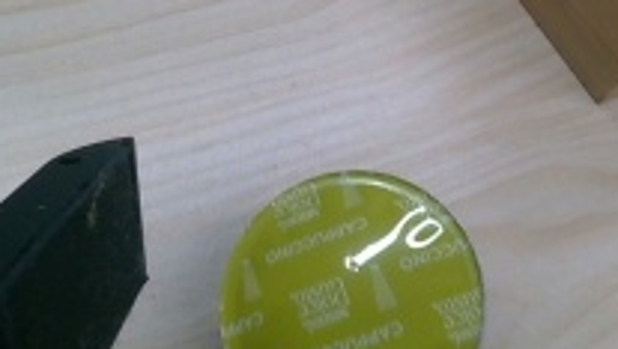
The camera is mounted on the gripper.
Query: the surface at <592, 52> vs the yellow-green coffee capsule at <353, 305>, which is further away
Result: The surface at <592, 52>.
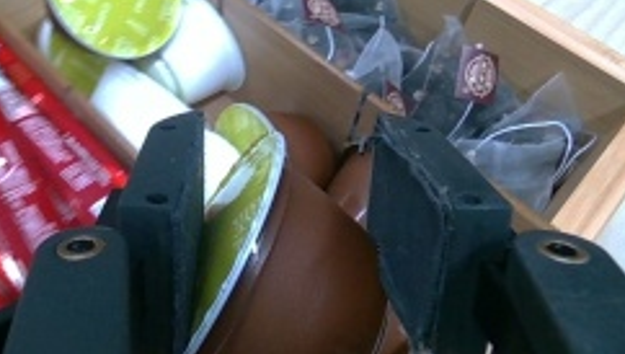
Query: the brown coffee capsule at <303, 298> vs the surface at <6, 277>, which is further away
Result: The surface at <6, 277>.
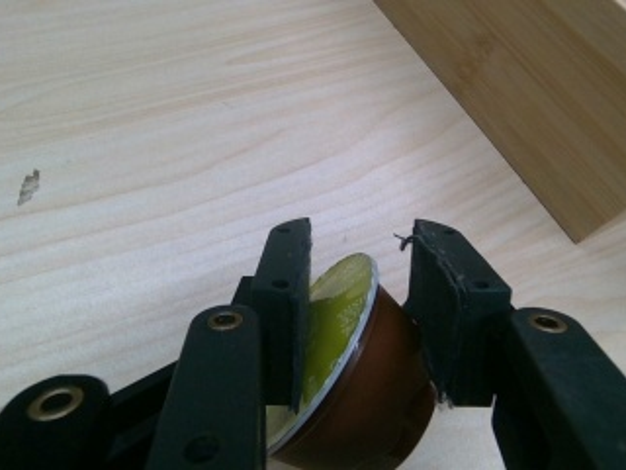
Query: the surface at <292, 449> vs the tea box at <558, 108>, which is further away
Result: The tea box at <558, 108>.
